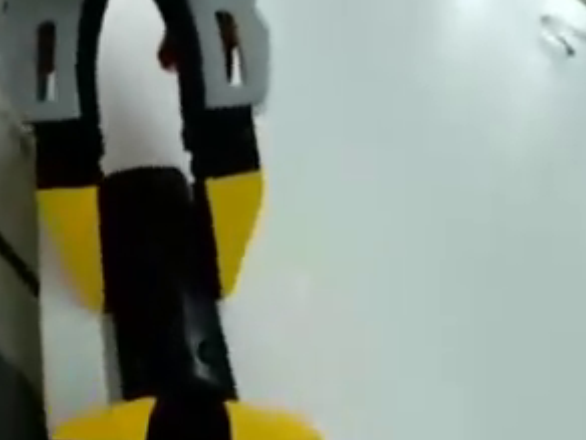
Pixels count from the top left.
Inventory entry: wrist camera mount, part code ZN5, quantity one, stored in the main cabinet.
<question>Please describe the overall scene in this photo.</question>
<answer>A device with black, yellow and grey parts, apparently a gripper, extends down the left side of the view. Most of the rest of the view is a plain, pale surface. A small, blurry, shiny item is visible near the upper right corner.</answer>
<question>Determine whether the spot at (151, 342) is positioned farther from the camera than the spot at (151, 117).</question>
<answer>no</answer>
<question>So how far away from us is the spot at (464, 280) in this picture, in metres? Number only.</question>
<answer>0.201</answer>
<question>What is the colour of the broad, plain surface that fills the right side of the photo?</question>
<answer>White, or very pale grey</answer>
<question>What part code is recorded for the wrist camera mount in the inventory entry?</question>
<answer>The recorded part code is ZN5.</answer>
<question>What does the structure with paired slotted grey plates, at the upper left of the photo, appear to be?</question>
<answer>Part of a gripper</answer>
